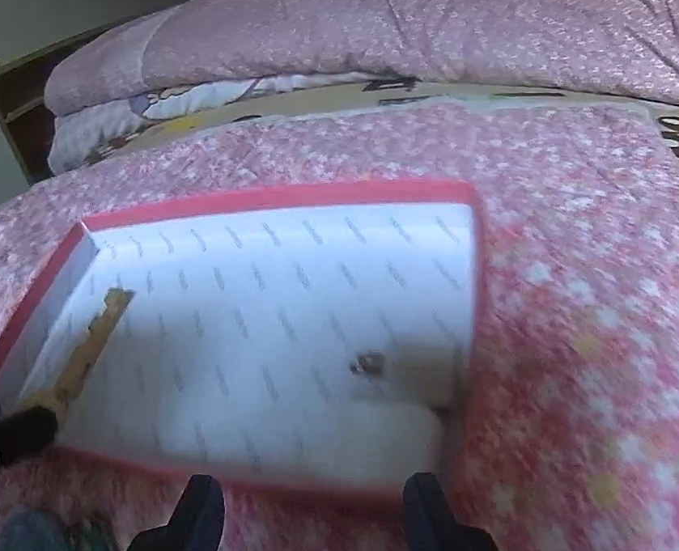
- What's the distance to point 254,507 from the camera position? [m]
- 0.189m
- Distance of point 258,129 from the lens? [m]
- 0.541m
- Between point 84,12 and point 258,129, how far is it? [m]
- 2.163m
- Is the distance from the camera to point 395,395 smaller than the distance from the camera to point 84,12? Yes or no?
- yes
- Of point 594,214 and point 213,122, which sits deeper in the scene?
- point 213,122
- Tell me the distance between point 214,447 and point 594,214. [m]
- 0.267m
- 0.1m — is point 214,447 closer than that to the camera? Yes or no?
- no
